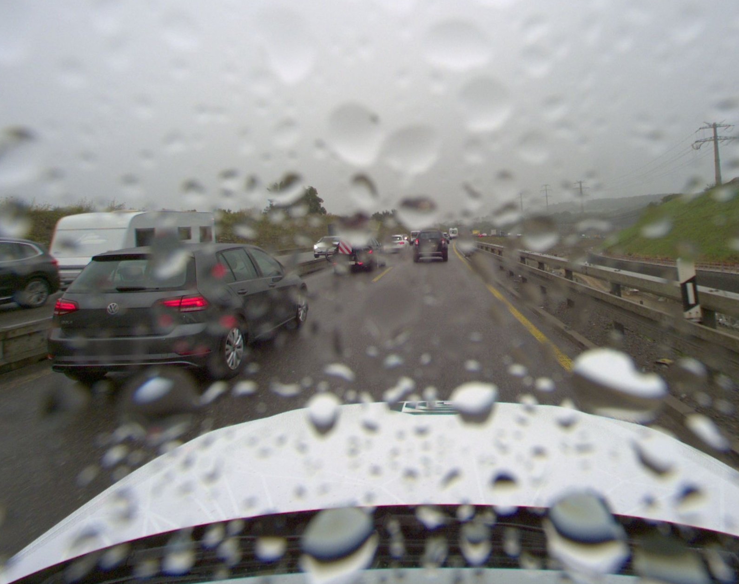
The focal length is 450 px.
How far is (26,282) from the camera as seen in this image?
13.8 feet

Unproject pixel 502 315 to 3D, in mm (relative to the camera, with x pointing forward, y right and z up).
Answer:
(7856, 2372, -397)

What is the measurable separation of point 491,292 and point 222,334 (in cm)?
730

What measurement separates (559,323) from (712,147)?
11.6 ft

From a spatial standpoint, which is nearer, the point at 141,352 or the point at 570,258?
the point at 141,352

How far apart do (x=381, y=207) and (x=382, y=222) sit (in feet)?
1.90

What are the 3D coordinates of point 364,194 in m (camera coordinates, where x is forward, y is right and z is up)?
(16.66, -0.13, 3.61)

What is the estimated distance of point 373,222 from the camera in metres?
17.0

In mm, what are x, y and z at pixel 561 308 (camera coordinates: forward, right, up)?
(7756, 3425, -291)

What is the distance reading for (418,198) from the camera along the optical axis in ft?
71.8

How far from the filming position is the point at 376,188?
16.7 metres

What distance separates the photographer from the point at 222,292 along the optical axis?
16.2ft

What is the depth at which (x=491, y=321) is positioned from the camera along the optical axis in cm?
736

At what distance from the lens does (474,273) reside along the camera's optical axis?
51.0 feet

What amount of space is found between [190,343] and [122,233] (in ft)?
41.7

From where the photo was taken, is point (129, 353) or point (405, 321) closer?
point (129, 353)

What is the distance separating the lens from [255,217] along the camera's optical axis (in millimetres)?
61417

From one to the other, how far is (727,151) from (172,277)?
16.1 ft

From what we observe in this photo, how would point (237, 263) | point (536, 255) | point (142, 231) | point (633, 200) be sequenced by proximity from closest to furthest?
point (633, 200) → point (237, 263) → point (536, 255) → point (142, 231)

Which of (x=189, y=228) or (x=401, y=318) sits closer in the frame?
(x=401, y=318)

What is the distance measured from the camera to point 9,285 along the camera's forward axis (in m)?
4.19

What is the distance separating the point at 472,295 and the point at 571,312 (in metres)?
3.31

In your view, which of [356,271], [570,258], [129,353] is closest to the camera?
[129,353]
